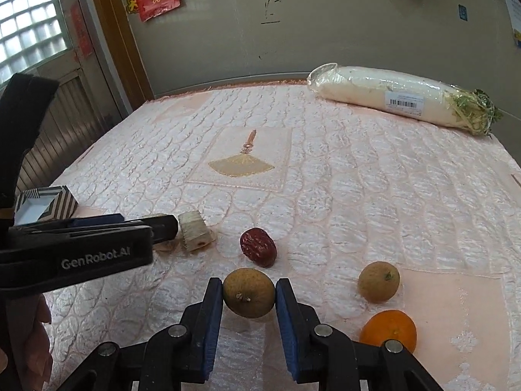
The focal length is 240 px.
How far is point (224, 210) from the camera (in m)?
0.202
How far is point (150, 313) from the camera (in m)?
0.146
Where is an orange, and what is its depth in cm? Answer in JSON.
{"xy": [390, 325], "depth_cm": 9.0}
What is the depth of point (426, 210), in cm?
15.6
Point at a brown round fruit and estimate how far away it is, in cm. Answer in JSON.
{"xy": [247, 288], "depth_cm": 10.9}
